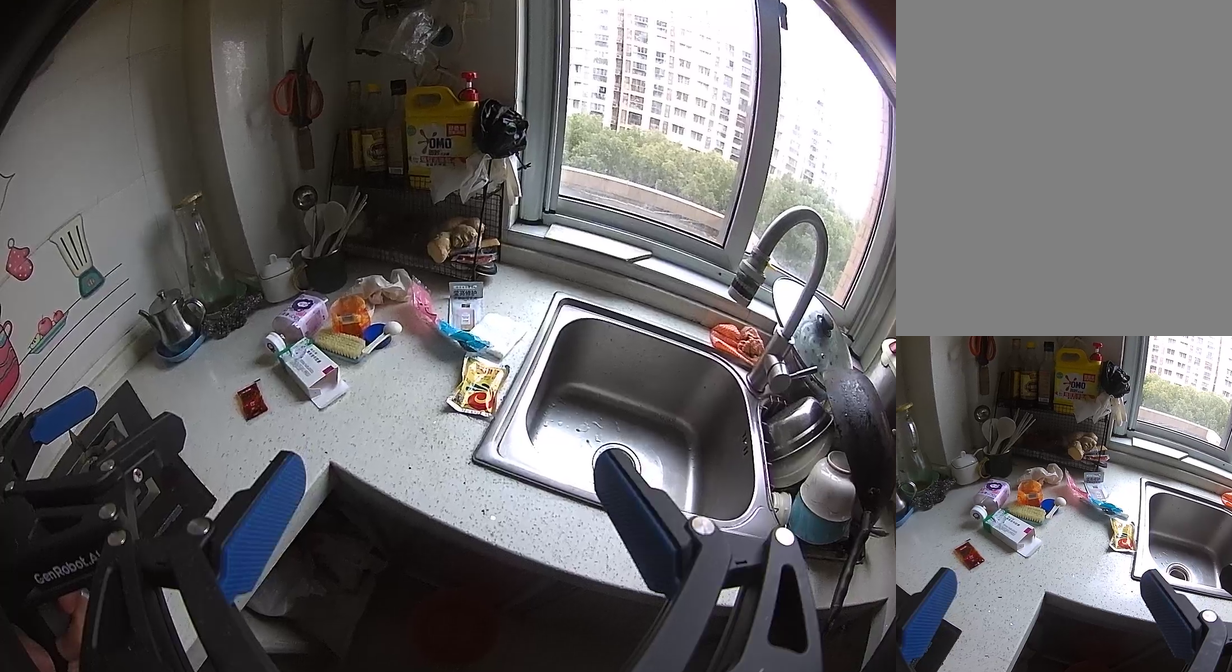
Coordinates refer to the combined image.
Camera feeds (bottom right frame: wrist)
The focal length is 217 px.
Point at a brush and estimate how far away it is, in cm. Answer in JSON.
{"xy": [1026, 512], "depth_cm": 48.7}
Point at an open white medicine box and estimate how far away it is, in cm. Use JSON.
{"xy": [1012, 532], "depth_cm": 44.1}
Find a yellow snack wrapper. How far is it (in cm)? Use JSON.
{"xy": [1122, 539], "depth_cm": 45.3}
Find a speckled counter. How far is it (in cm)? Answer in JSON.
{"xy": [1061, 551], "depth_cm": 43.2}
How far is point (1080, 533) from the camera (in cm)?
47.2
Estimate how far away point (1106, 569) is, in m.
0.398
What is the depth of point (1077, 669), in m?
0.641
